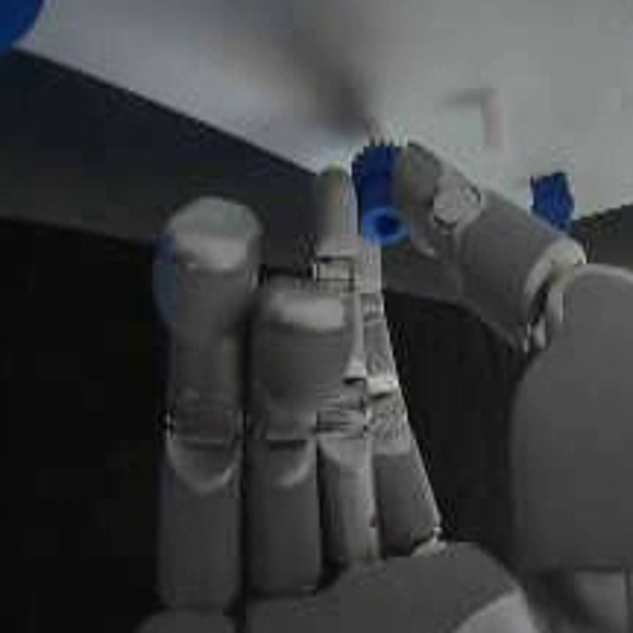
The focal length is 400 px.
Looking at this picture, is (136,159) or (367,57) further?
(136,159)

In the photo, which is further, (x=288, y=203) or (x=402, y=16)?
(x=288, y=203)

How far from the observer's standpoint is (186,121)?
13.7 centimetres

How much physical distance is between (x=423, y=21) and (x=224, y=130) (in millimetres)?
80

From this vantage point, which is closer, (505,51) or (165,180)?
(505,51)

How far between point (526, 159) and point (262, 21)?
0.124 meters

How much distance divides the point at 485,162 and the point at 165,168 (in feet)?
0.459

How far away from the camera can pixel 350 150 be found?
0.501 ft

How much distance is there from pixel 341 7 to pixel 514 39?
0.158ft

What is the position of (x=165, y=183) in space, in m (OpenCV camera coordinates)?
(-0.072, -0.048, 0.180)

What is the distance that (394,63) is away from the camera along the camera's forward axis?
0.105 meters

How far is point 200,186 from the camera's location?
0.186 metres

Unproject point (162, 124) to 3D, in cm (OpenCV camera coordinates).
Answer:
(-5.9, -5.4, 13.8)

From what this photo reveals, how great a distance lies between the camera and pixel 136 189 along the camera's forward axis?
0.596 feet

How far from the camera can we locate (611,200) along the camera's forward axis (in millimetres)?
188

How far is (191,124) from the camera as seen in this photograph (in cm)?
13.9

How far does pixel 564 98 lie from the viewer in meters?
0.110

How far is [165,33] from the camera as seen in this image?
9.3 cm

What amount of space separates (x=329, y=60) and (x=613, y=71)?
9.0 cm

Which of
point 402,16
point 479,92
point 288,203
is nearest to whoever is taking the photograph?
point 402,16

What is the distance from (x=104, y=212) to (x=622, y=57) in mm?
235

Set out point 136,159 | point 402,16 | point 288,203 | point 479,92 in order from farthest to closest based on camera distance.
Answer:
point 288,203, point 136,159, point 479,92, point 402,16

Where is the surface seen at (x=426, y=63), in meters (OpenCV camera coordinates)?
(0.029, -0.060, 0.104)
